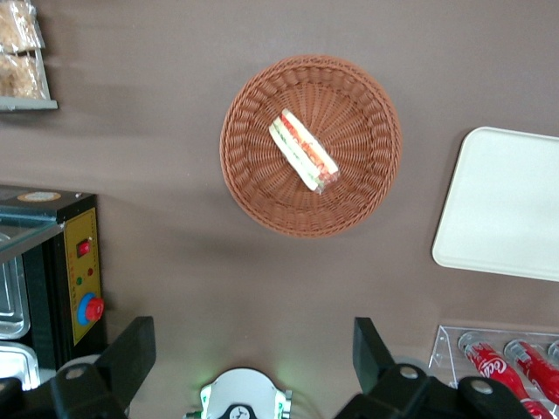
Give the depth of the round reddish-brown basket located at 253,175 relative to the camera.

0.602 m

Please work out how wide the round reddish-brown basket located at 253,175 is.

0.292 m

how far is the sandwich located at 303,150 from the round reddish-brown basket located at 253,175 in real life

0.126 m

